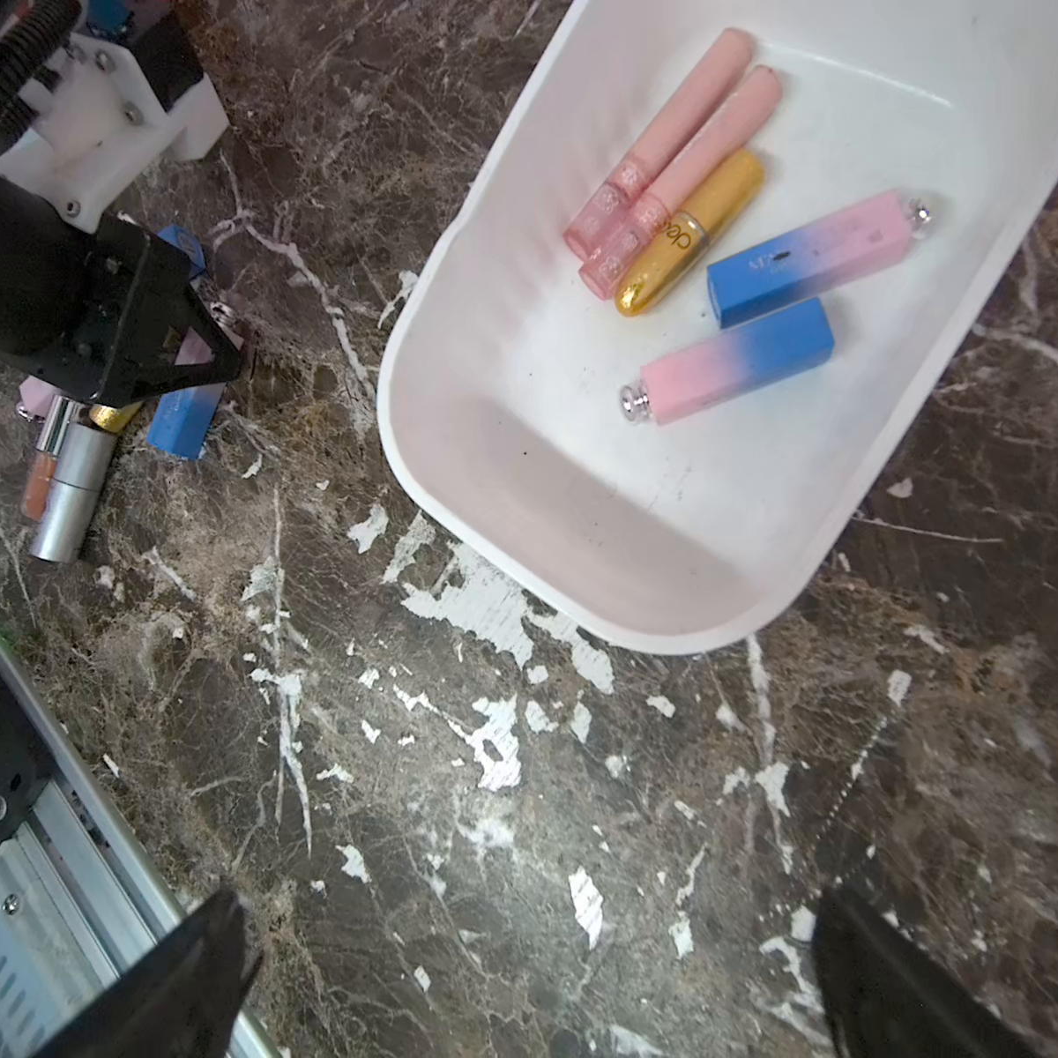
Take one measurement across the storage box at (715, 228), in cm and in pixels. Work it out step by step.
Physical span ≈ 16.4 cm
Endpoints: (513, 108), (945, 365)
Apparent span = sqrt((945 - 513)^2 + (365 - 108)^2) = 503 px
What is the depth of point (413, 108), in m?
0.31
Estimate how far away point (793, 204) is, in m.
0.24
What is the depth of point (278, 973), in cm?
28.4
